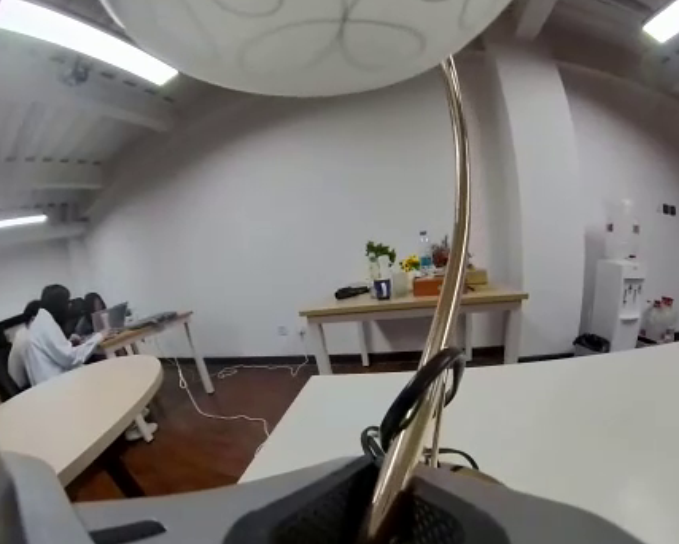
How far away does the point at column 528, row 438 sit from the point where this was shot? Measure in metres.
0.158 metres
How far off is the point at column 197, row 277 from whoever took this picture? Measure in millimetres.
2616 millimetres
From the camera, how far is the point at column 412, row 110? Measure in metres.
1.859 metres
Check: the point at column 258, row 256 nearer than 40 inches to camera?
nope
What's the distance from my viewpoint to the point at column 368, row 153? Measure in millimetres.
1994 millimetres
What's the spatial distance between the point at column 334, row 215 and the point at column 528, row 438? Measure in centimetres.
208.4 centimetres
